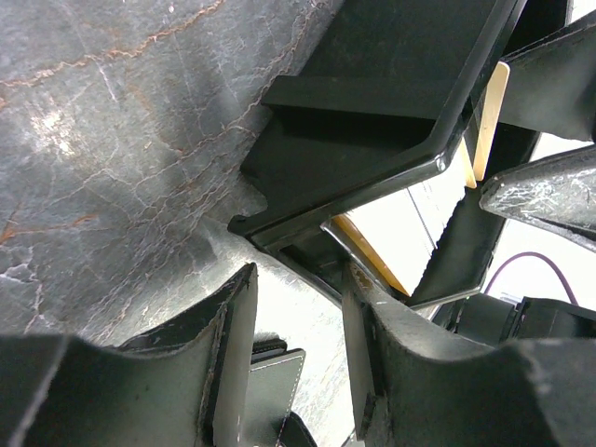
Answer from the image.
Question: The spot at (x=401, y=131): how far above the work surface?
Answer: Its height is 6.3 centimeters.

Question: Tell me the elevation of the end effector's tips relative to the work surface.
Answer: The tips are 2.7 centimeters up.

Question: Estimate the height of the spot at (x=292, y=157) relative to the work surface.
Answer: It's 2.6 centimeters up.

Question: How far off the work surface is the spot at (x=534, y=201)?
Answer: It's 9.7 centimeters up.

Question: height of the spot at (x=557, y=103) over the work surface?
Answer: Its height is 8.9 centimeters.

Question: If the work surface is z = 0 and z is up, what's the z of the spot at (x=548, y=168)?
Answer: It's 9.9 centimeters up.

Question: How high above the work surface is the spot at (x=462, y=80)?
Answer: It's 7.6 centimeters up.

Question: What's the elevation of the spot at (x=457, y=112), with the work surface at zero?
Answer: It's 7.9 centimeters up.

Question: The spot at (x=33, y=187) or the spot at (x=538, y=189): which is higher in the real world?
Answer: It's the spot at (x=538, y=189).

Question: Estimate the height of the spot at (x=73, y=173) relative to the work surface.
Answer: Its height is 0.0 centimeters.

